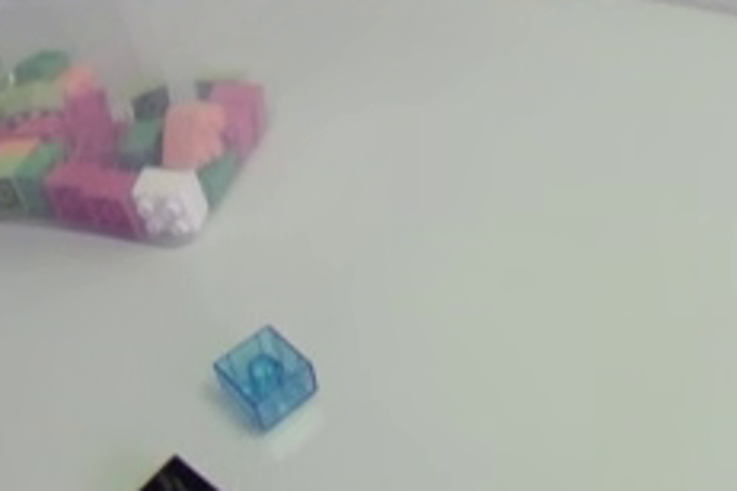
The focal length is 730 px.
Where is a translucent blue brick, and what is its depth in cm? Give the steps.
Position in the image: (263, 368)
Endpoints: (238, 399), (298, 351)
Apparent span = sqrt((298 - 238)**2 + (399 - 351)**2) = 77 px
Real span ~ 3.3 cm
Depth = focal length * real span / apparent span = 730 * 3.3 / 77 = 31.3 cm
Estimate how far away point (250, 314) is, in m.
0.346
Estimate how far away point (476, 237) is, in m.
0.382
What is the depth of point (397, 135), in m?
0.440
